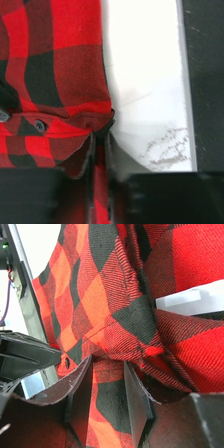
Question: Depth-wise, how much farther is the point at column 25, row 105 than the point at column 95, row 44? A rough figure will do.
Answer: 0.05 m.

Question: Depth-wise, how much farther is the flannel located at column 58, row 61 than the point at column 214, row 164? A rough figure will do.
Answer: 0.02 m.

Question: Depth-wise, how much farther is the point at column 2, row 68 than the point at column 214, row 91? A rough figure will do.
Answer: 0.08 m.

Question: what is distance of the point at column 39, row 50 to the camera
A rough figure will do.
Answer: 0.15 m.

